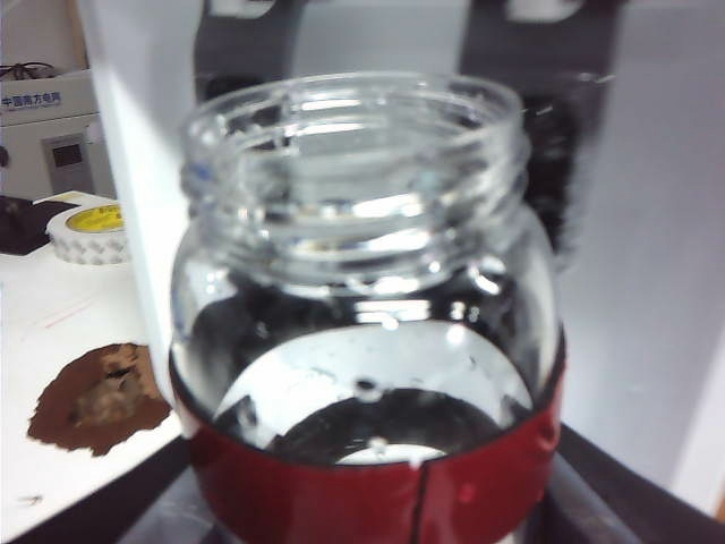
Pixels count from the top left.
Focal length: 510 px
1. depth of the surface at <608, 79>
Around 144mm.
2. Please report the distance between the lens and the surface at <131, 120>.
218mm, roughly.
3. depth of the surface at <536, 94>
It's about 145mm away.
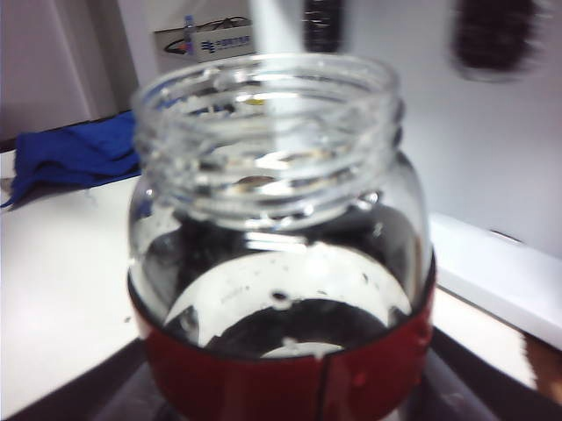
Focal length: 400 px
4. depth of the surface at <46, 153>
Around 462mm.
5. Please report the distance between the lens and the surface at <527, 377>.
193mm, roughly.
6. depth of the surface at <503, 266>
It's about 236mm away.
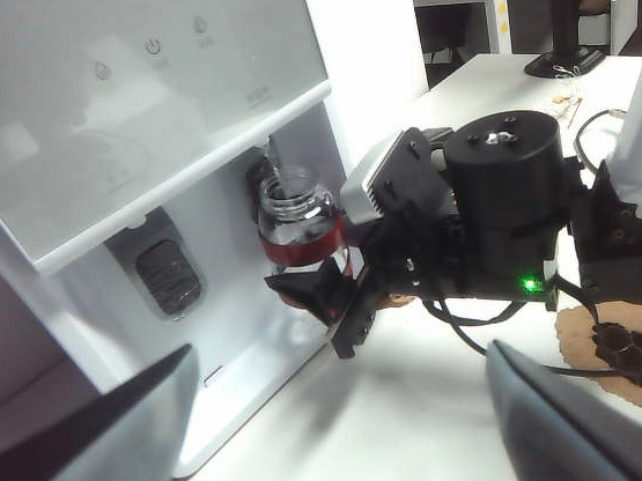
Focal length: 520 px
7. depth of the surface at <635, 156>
Around 257mm.
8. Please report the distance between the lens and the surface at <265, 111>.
350mm, roughly.
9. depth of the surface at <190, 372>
It's about 102mm away.
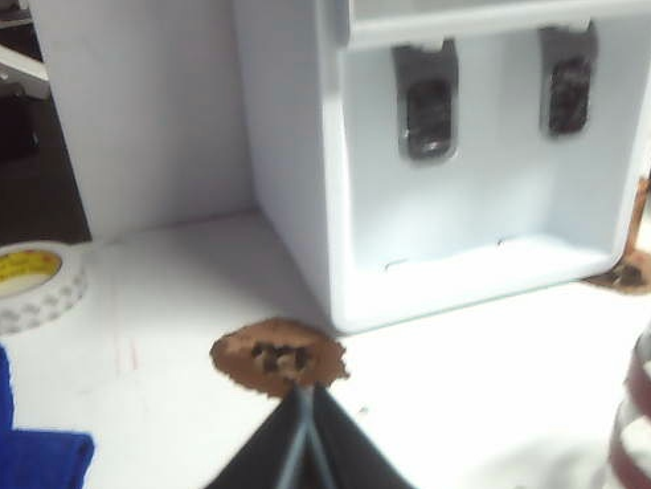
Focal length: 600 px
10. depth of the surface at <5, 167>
Around 2872mm.
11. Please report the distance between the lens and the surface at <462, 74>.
410mm, roughly.
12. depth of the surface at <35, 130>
It's about 3107mm away.
